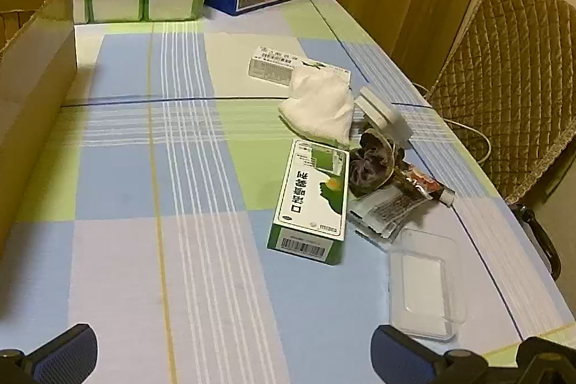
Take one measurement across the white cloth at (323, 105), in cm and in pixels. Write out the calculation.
Real span ~ 7.2 cm
Edge pixels: (290, 97), (352, 113)
Apparent span = sqrt((352 - 290)**2 + (113 - 97)**2) = 64 px
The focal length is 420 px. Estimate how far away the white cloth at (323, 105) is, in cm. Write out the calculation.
Depth = focal length * real span / apparent span = 420 * 7.2 / 64 = 47.2 cm
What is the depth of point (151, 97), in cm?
46.2
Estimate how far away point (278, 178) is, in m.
0.399
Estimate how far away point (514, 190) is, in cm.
78.6
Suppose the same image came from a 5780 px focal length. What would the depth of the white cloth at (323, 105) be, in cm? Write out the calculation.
Depth = focal length * real span / apparent span = 5780 * 7.2 / 64 = 650.2 cm
